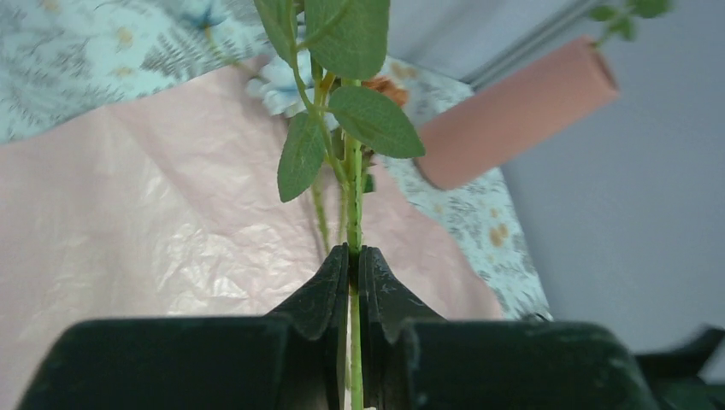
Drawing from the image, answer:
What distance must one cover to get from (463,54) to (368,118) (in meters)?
0.734

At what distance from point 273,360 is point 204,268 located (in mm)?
334

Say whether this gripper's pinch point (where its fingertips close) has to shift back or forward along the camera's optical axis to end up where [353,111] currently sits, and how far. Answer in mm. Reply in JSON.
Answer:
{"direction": "back", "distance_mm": 39}

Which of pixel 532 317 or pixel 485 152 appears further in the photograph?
pixel 532 317

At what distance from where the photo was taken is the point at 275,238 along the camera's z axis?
390mm

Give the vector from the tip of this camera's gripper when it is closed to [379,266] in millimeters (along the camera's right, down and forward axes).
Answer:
(7, -1, -35)

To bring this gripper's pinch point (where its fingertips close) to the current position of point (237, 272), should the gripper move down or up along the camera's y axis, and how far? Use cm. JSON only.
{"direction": "down", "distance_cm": 4.3}

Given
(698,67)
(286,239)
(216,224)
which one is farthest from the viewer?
(698,67)

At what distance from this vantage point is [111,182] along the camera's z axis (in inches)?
12.23

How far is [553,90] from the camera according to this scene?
44.7 centimetres

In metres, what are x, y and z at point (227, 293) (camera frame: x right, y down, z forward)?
(-0.126, 0.078, 0.339)

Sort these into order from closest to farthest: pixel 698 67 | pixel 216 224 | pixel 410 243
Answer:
1. pixel 216 224
2. pixel 410 243
3. pixel 698 67

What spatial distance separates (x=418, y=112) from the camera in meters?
0.668

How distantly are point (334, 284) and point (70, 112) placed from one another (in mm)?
342

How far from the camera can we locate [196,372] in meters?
0.030

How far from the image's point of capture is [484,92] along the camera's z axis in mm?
521

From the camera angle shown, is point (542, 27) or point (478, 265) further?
point (542, 27)

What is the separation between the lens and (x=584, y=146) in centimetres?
69.0

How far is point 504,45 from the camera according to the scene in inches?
29.92

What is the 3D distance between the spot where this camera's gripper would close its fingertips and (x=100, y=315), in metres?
0.242

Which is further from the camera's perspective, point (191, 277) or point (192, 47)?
point (192, 47)

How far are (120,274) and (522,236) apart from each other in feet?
2.282

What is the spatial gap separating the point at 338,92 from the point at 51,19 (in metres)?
0.378

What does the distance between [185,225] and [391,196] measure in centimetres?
28.4

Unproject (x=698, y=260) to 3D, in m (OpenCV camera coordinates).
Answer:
(0.526, 0.081, 0.571)

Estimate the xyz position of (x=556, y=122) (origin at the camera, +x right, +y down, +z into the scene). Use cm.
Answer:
(24.8, -11.2, 47.2)

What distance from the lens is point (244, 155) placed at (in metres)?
0.405
